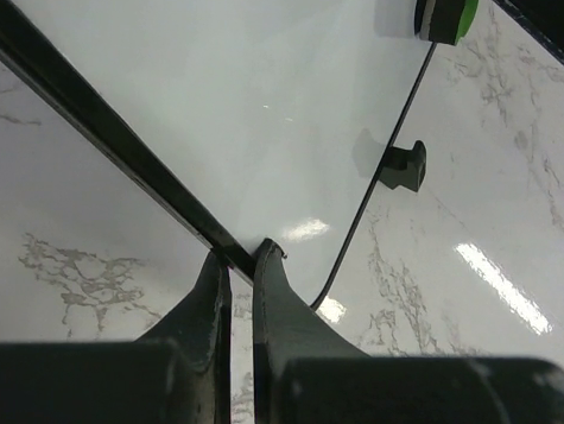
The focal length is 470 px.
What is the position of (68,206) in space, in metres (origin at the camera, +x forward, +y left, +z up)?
(0.186, 0.088, 0.002)

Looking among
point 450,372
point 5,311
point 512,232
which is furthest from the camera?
point 512,232

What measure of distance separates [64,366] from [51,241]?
0.166 m

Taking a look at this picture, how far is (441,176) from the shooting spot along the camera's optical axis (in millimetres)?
289

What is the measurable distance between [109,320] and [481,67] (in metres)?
0.274

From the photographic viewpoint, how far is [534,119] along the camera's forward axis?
0.335 m

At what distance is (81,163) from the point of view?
189 mm

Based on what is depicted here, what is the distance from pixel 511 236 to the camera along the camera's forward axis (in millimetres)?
317

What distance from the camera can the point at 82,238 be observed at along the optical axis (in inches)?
7.43

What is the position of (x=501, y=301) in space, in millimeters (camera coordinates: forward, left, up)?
(309, -141, -57)

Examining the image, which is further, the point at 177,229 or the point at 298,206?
the point at 177,229

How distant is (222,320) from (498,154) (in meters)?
0.273

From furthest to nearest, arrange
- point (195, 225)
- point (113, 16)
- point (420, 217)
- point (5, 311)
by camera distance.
point (420, 217) → point (5, 311) → point (195, 225) → point (113, 16)

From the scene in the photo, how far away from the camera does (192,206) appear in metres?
0.116

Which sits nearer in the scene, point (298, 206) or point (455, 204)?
point (298, 206)

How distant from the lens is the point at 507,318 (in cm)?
31.1

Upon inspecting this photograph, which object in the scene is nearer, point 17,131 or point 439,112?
point 17,131

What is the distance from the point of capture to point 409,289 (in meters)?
0.272

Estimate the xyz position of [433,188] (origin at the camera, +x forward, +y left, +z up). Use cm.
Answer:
(28.5, -9.1, 1.4)

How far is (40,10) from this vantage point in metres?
0.073

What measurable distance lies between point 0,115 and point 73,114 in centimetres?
11.9

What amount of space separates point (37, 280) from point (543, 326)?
316 mm

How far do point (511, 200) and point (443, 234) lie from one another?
2.61 inches
